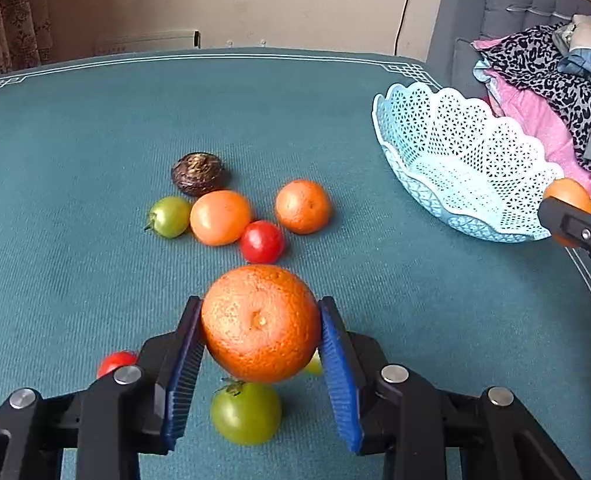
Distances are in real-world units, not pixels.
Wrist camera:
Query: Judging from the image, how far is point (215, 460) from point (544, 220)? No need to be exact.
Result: 9 in
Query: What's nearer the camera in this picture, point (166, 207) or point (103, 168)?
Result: point (166, 207)
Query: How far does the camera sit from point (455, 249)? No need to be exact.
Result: 11 in
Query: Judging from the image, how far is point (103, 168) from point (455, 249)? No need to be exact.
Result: 12 in
